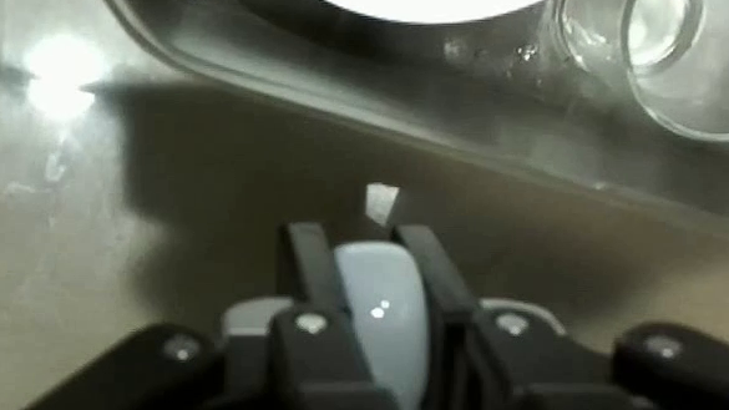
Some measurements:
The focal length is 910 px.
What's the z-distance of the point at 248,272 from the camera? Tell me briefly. Seen from the camera, the point at 248,272 lies at a depth of 8.0in.
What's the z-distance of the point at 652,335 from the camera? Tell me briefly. Seen from the camera, the point at 652,335 lies at a depth of 5.3in.
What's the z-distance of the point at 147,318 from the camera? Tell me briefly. Seen from the camera, the point at 147,318 lies at a depth of 8.0in.
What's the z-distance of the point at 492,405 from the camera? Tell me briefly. Seen from the camera, the point at 492,405 lies at a depth of 5.2in.
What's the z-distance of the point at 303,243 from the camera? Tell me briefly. Seen from the camera, the point at 303,243 lies at a depth of 6.3in.
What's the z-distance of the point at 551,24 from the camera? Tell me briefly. Seen from the camera, the point at 551,24 lies at a depth of 15.0in.
